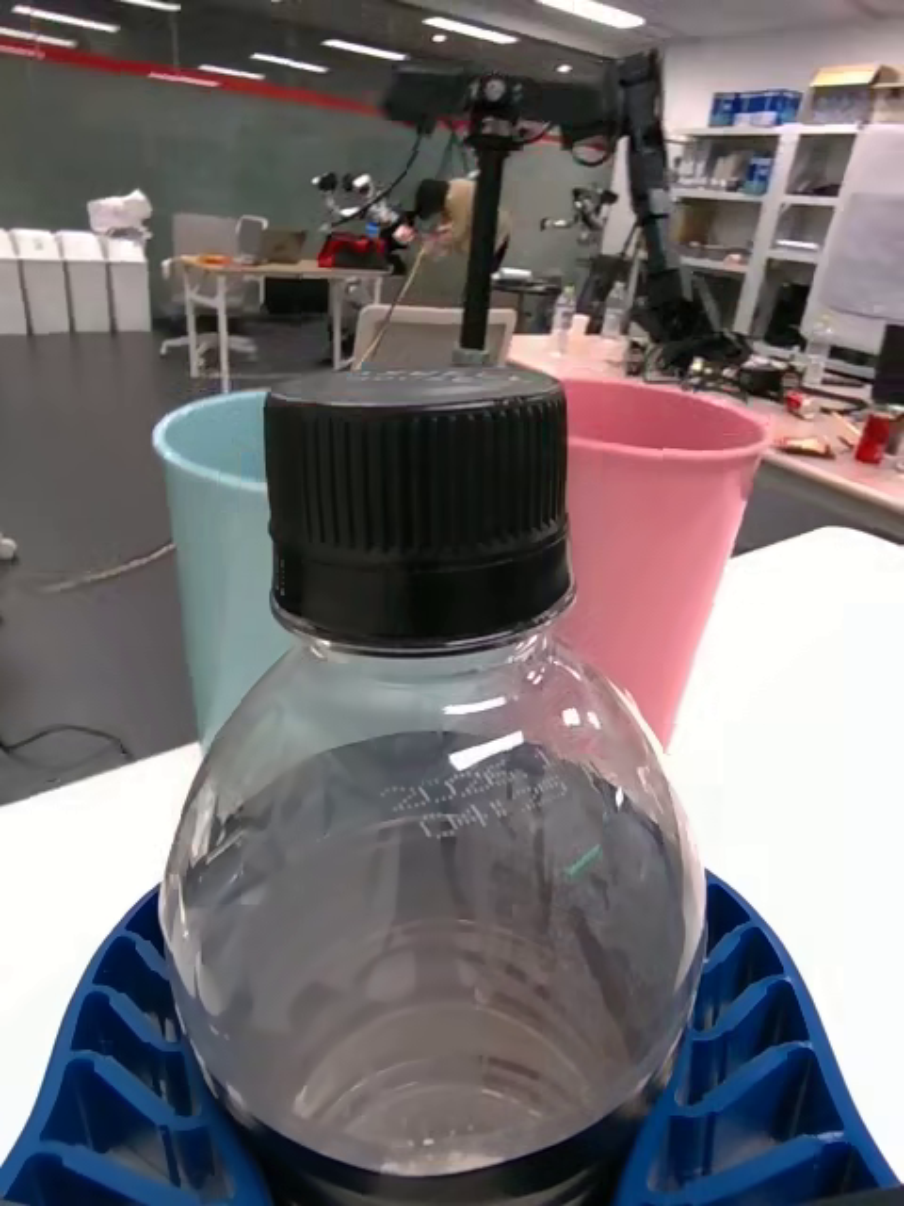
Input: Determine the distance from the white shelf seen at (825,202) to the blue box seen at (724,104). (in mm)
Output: 1345
